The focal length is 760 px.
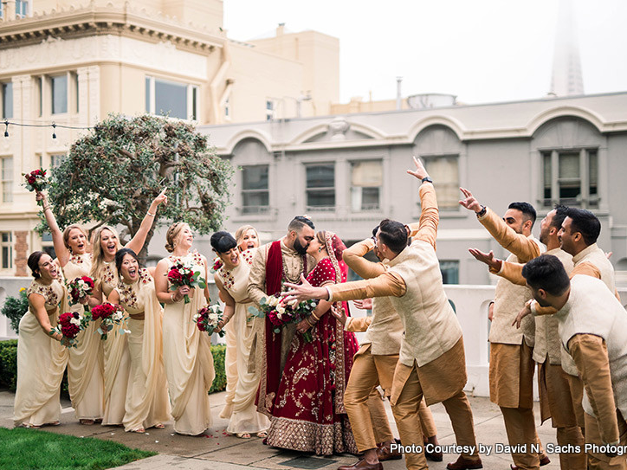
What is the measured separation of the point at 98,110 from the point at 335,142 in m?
8.84

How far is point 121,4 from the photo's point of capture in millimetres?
28727

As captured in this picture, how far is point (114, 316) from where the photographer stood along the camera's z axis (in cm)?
793

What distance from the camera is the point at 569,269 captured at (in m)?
5.70

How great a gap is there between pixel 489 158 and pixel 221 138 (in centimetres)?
1034

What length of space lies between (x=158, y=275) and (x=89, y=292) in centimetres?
89

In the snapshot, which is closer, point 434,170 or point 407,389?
point 407,389

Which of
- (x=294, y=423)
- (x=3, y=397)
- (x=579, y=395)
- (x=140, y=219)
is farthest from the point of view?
(x=140, y=219)

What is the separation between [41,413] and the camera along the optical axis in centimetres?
815

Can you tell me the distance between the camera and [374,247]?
6446 mm

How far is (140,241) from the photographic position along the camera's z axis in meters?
8.64

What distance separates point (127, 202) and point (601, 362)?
10.3 m

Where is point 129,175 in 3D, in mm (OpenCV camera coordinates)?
(-3228, -1048, 13314)

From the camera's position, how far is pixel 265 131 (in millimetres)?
28295

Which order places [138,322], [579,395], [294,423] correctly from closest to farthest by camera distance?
[579,395] → [294,423] → [138,322]

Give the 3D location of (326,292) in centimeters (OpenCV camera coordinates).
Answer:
(8, 38, 510)

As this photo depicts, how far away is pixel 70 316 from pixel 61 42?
2323 centimetres

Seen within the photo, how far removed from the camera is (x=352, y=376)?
21.2 feet

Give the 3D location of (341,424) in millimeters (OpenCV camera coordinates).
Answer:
(258, 1735, 6928)

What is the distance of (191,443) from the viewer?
742cm

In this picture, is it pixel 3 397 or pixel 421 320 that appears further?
pixel 3 397

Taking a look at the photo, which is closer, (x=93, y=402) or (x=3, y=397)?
(x=93, y=402)

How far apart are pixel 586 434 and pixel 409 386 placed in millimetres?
1504
